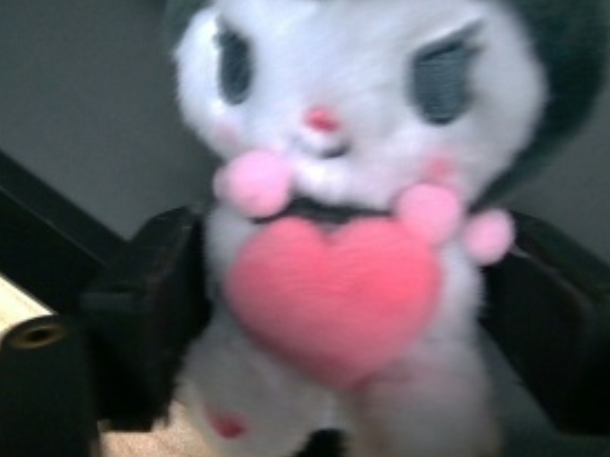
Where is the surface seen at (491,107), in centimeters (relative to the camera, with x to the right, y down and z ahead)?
(2.3, -1.5, 6.0)

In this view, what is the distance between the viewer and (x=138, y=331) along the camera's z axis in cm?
6.7

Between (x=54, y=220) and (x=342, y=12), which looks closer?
(x=342, y=12)

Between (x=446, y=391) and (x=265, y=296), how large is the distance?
3.0cm

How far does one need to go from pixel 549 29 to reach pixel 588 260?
40 millimetres

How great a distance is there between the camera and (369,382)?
0.070 meters

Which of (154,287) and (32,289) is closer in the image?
(154,287)

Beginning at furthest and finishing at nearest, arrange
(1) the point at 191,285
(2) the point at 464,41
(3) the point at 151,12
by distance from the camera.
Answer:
(3) the point at 151,12
(1) the point at 191,285
(2) the point at 464,41

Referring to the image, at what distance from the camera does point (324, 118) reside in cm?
6.4

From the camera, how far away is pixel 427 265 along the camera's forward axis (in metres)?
0.066

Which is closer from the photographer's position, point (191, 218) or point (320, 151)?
point (320, 151)

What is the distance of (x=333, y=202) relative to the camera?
68mm

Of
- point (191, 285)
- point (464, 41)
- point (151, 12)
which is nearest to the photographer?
point (464, 41)

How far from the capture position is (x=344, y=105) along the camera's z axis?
0.205 ft

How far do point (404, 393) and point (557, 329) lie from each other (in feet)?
0.087

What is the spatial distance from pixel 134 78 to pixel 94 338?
0.071 metres

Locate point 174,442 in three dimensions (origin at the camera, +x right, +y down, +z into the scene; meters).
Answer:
(-0.034, 0.056, 0.125)

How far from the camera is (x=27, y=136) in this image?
0.116m

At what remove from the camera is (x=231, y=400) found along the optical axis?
78 mm

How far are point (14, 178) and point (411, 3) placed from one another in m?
0.105

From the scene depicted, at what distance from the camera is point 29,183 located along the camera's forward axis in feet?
0.385

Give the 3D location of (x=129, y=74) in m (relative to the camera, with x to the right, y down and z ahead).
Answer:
(-0.042, -0.037, 0.115)
